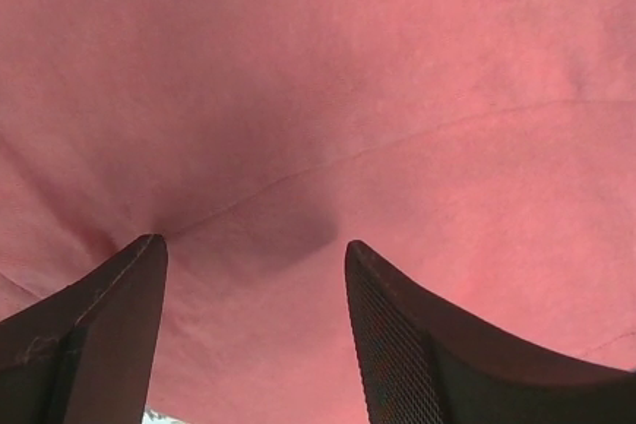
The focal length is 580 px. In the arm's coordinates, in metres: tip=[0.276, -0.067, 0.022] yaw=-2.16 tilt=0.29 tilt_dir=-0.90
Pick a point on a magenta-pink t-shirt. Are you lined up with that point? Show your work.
Magenta-pink t-shirt: at (262, 44)
Where the gripper would land: (248, 226)
Offset right in the image ≈ 0.004 m
Offset up in the image ≈ 0.052 m
Image right, in the arm's axes = (cos(yaw), sin(yaw)) = (cos(-2.16), sin(-2.16)) = (-0.556, -0.831)
Image up, in the arm's axes = (-sin(yaw), cos(yaw)) = (0.831, -0.556)
Move = offset right × image right + offset up × image up = 0.004 × (-0.556, -0.831) + 0.052 × (0.831, -0.556) = (0.041, -0.032) m
Target = tip + move = (0.276, -0.067) + (0.041, -0.032) = (0.317, -0.099) m
Length of the move = √(0.041² + (-0.032)²) = 0.052 m
Lined up (within 0.02 m)? 0.052 ≥ 0.02, so no
